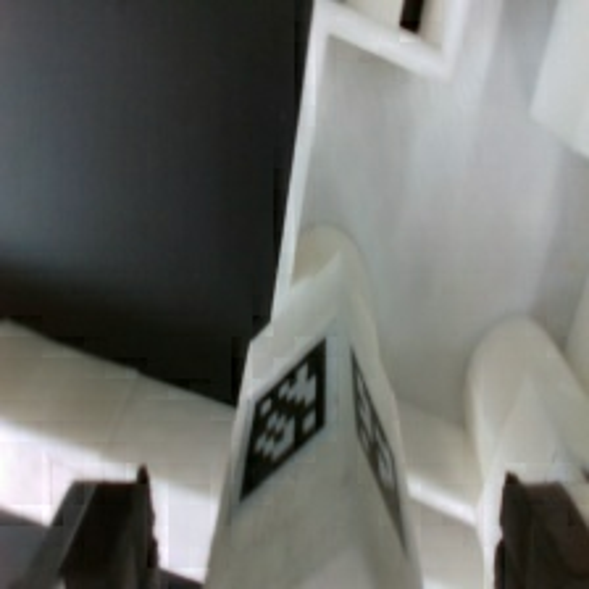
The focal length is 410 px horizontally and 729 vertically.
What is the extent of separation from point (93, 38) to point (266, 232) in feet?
0.21

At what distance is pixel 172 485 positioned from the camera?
0.436ft

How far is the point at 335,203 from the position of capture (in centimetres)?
13.7

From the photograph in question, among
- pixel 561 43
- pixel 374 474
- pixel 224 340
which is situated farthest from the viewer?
pixel 224 340

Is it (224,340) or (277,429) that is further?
(224,340)

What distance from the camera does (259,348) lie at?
0.364 feet

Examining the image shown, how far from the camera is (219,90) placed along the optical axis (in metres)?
0.13

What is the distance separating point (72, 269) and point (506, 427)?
14.8 centimetres

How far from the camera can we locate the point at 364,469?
7.2cm

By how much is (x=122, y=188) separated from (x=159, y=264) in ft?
0.06

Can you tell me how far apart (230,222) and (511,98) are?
9.2cm

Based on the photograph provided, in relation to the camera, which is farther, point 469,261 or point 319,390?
point 469,261

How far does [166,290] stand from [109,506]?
79 millimetres

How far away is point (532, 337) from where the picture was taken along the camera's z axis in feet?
0.44

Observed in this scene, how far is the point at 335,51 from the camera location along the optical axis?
0.13 m

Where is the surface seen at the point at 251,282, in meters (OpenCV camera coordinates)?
(-0.017, -0.001, 0.148)

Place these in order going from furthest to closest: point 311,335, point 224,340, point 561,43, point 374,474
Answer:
point 224,340, point 561,43, point 311,335, point 374,474

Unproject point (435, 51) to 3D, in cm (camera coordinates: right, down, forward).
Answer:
(3.4, -3.4, 10.5)

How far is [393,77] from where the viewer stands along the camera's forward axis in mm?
128

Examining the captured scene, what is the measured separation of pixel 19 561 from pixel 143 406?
0.09 meters

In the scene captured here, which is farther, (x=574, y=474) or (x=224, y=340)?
(x=224, y=340)

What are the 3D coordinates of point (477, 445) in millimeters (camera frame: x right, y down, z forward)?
(59, 29, 138)

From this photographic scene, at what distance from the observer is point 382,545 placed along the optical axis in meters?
0.07
